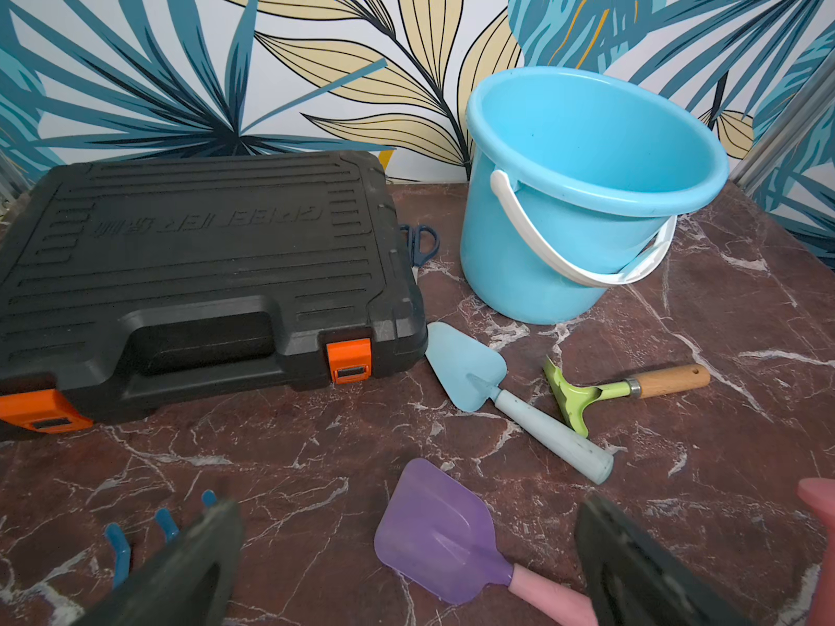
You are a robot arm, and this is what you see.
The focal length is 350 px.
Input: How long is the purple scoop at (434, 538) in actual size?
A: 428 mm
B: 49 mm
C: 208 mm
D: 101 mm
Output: D: 101 mm
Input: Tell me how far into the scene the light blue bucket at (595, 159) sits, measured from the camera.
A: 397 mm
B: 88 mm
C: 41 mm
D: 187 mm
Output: A: 397 mm
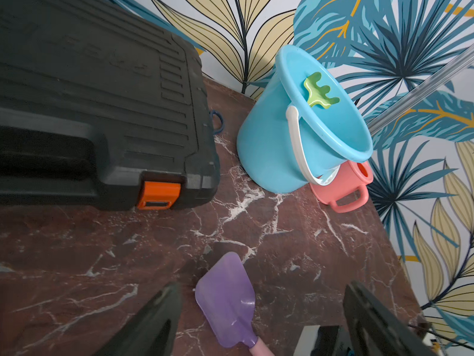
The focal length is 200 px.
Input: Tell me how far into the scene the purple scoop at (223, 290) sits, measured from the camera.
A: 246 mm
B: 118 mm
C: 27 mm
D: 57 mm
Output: A: 246 mm
